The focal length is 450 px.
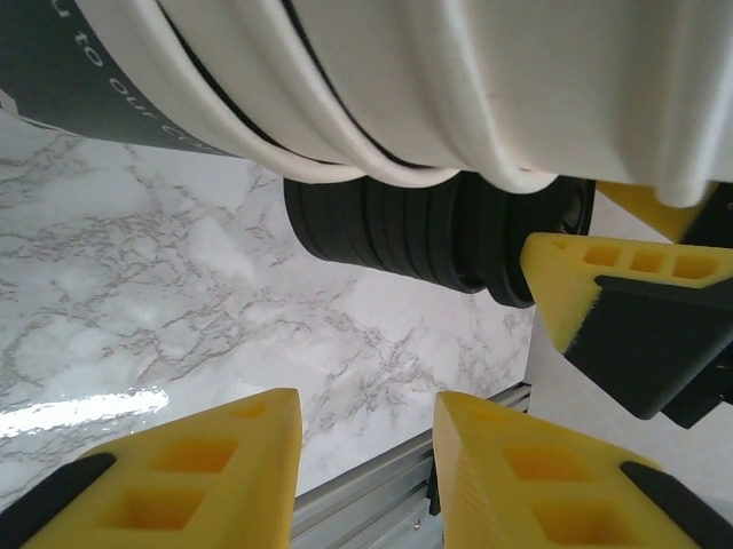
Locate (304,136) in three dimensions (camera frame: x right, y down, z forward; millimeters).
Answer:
(-8, -19, 61)

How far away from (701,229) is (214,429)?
21.7cm

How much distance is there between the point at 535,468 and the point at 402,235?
0.414 ft

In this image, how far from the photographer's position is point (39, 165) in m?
0.13

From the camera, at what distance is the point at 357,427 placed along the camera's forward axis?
1.026ft

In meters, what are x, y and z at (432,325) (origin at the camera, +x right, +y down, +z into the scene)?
(0.059, 0.046, 0.394)

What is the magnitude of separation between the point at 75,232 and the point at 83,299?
23 mm

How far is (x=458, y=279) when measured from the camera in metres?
0.18

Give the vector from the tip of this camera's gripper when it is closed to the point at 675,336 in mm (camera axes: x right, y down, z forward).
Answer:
(85, -12, 28)

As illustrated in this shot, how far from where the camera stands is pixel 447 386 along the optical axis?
0.45m

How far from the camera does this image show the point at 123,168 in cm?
15.5

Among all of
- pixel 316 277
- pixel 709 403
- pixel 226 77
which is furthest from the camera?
pixel 316 277

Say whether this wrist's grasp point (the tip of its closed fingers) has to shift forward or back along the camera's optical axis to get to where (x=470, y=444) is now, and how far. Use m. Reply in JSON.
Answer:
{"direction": "back", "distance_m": 0.026}

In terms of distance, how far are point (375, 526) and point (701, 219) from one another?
1.031 feet

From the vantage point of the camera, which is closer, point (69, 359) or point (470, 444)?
point (470, 444)

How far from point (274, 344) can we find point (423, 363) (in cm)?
19.0

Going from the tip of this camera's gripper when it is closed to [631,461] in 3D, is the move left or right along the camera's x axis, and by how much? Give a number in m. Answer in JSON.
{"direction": "right", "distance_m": 0.038}

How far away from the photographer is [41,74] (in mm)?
80

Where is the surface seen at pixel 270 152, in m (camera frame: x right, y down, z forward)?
(-0.014, -0.018, 0.067)

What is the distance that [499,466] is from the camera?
0.06 meters

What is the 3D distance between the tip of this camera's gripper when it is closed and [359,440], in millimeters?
240

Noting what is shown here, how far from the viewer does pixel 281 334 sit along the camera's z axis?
0.768 feet

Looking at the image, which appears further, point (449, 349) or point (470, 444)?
point (449, 349)

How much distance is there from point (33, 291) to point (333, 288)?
0.507ft

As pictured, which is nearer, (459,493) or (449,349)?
(459,493)

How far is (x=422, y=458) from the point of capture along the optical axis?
16.54 inches

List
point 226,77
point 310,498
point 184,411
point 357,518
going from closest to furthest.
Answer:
point 226,77, point 184,411, point 310,498, point 357,518
